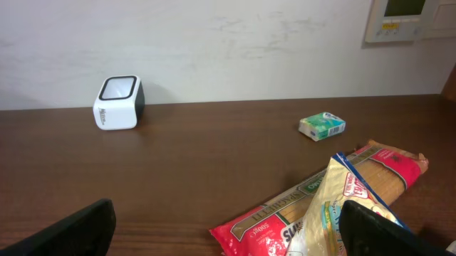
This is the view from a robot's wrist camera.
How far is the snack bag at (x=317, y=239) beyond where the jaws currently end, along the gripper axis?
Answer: ~7.7 cm
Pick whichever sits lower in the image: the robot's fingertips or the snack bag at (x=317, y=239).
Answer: The snack bag at (x=317, y=239)
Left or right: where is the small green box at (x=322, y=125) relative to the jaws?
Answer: Right
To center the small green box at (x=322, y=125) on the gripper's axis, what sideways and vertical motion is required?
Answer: Right by 18.6 cm / down by 11.3 cm
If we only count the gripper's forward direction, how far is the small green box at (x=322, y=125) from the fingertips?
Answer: ~34.1 cm
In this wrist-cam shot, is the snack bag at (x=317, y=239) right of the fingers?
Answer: Yes
